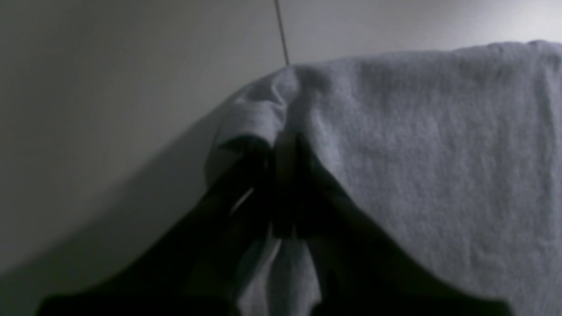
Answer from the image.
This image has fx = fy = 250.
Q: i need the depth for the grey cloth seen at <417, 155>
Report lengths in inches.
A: about 4.9 in
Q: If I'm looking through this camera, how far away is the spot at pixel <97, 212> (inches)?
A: about 4.2 in
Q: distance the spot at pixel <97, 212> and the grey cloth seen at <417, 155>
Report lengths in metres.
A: about 0.152 m
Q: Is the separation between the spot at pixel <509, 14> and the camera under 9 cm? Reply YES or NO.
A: NO
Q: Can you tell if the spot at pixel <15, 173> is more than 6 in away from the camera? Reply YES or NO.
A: NO
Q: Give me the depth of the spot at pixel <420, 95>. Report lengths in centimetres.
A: about 12.5 cm
